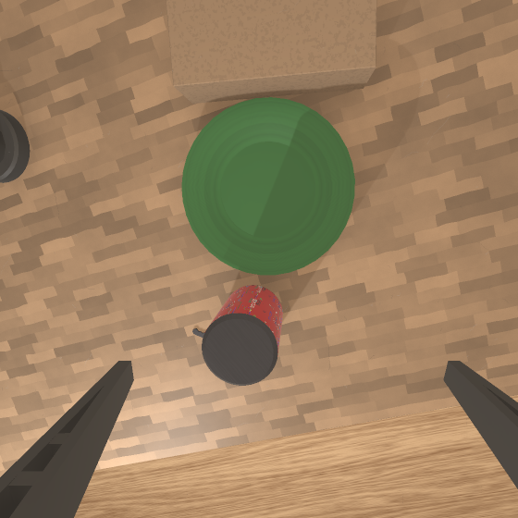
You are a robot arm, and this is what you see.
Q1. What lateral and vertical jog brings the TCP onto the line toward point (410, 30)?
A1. Move 15.3 cm right and 16.6 cm up to align with point (410, 30).

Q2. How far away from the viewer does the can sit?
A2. 30.7 cm from the camera.

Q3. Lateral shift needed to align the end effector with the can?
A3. My estimate is 1.9 cm left.

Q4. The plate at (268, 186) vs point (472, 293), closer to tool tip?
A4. The answer is the plate.

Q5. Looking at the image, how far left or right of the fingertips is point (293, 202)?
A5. Estimate: 3.6 cm right.

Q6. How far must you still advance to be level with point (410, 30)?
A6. That'd be 32.6 cm.

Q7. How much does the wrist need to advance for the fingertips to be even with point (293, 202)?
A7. I'd say 30.9 cm.

